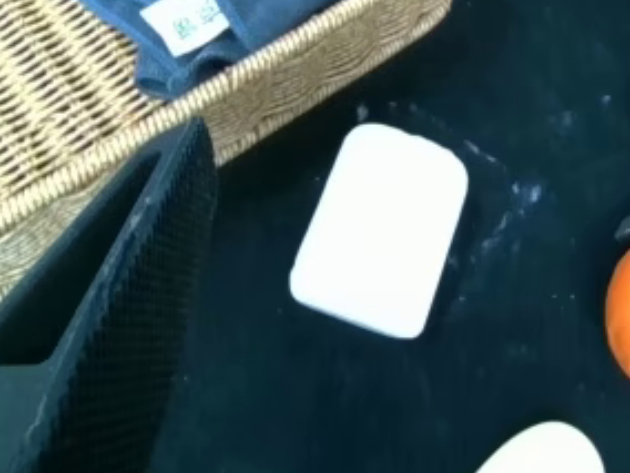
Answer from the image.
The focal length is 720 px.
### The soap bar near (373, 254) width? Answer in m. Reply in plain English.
The estimated width of the soap bar near (373, 254) is 0.057 meters.

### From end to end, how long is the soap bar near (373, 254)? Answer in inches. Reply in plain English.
Judging from the image, the soap bar near (373, 254) is about 3.3 inches long.

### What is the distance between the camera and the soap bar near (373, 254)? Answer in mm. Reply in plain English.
Seen from the camera, the soap bar near (373, 254) lies at a depth of 301 millimeters.

